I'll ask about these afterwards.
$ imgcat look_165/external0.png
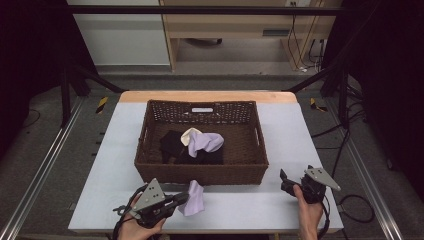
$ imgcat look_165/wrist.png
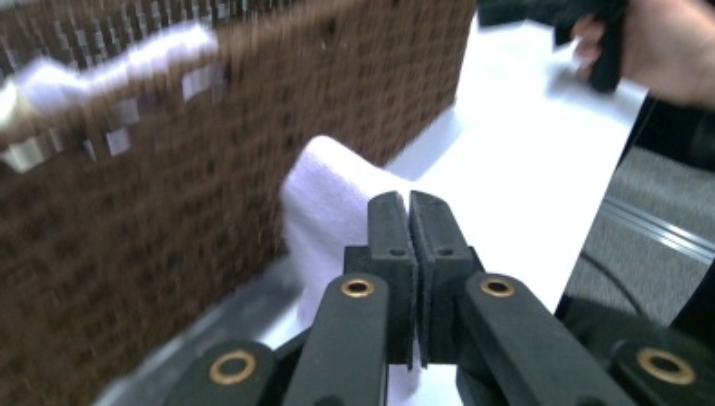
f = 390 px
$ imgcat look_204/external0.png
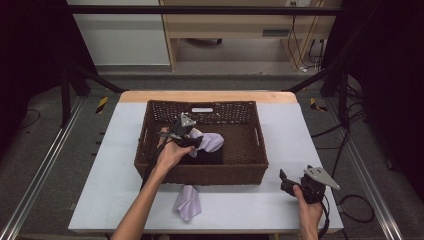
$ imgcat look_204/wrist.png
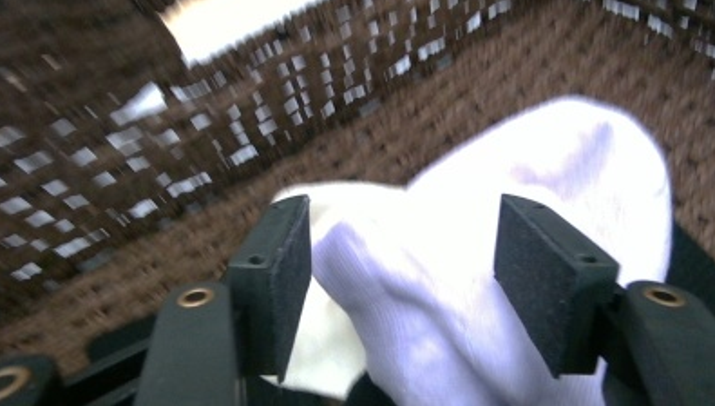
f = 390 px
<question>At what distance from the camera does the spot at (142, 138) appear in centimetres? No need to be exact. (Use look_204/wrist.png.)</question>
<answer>15</answer>
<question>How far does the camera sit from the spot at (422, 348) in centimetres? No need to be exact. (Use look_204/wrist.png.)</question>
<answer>10</answer>
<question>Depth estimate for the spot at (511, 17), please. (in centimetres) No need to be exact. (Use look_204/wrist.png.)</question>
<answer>23</answer>
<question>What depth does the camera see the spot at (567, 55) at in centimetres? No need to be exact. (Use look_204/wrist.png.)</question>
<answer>21</answer>
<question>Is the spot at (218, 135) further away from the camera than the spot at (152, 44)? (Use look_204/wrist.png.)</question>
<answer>yes</answer>
